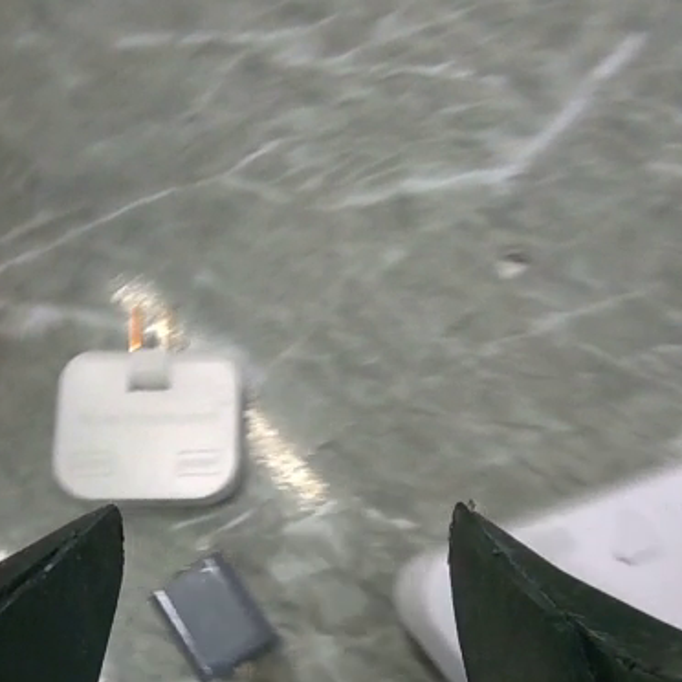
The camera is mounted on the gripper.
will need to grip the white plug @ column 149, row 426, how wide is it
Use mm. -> 65 millimeters.
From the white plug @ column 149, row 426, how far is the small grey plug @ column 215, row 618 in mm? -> 72 millimeters.
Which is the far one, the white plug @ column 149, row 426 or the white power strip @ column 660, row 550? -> The white plug.
